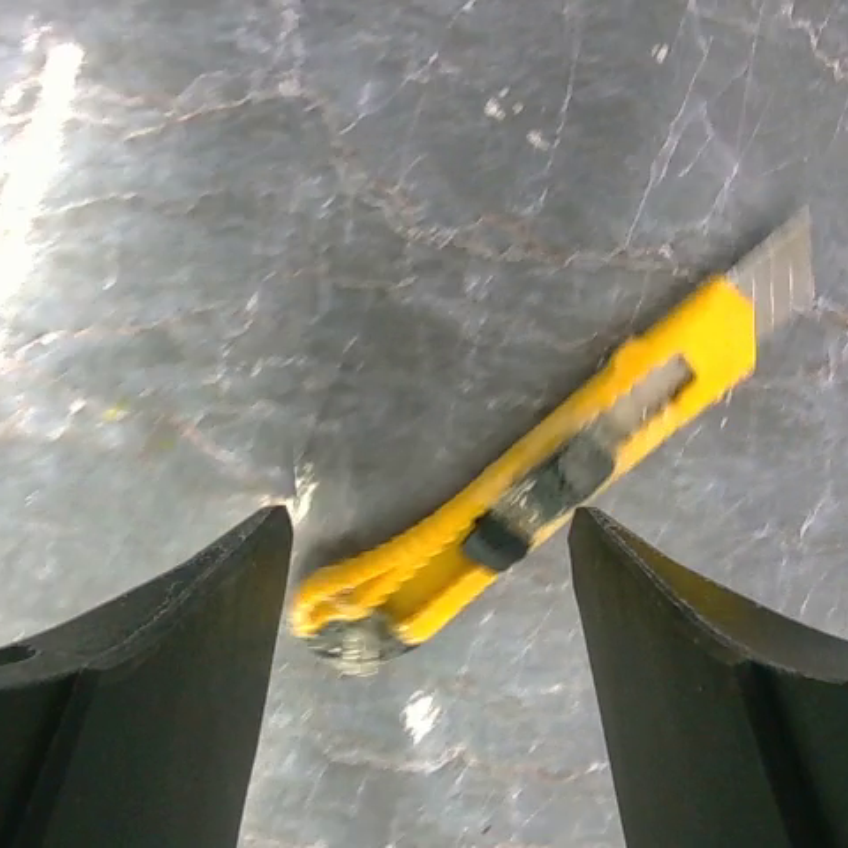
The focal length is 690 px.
left/right shift for the yellow utility knife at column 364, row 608: 16mm to the left
